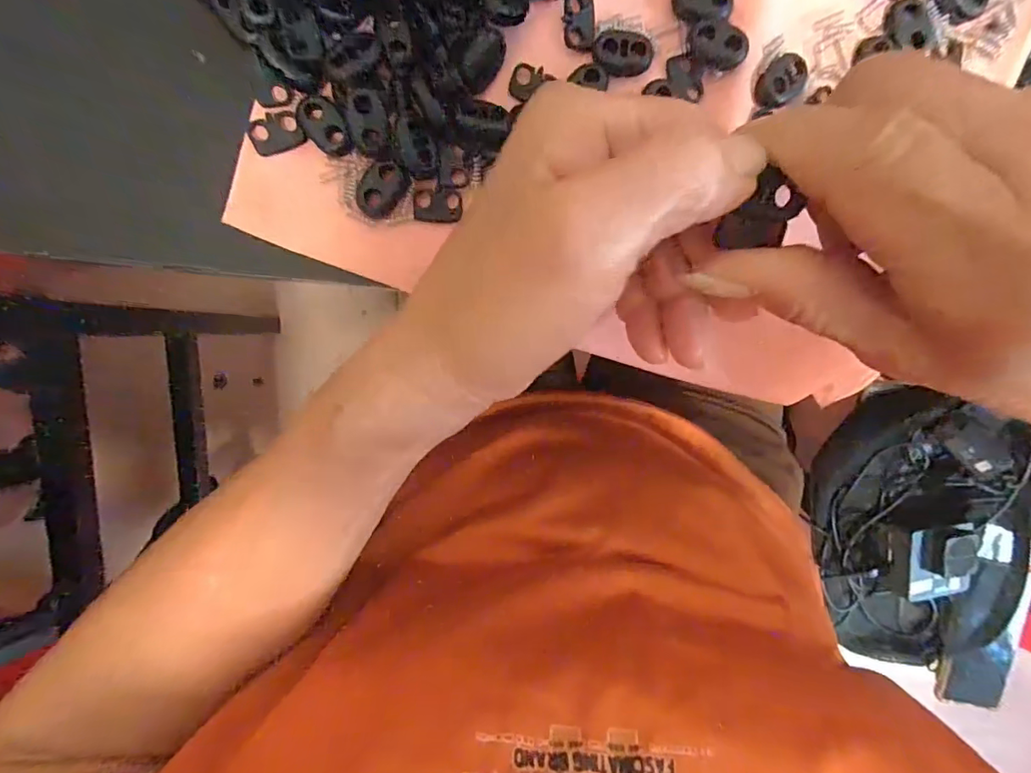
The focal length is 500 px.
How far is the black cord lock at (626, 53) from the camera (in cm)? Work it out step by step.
Edge pixels: (591, 53), (654, 53)
True size ≈ 2.3 cm
Size in the image = 654 - 591 = 63 px
Distance from the camera = focal length * true size / size in the image = 500 * 2.3 / 63 = 18.3 cm
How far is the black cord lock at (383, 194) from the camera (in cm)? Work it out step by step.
Edge pixels: (397, 164), (366, 216)
True size ≈ 2.2 cm
Size in the image = sqrt((397 - 366)^2 + (216 - 164)^2) = 61 px
Distance from the camera = focal length * true size / size in the image = 500 * 2.2 / 61 = 18.0 cm
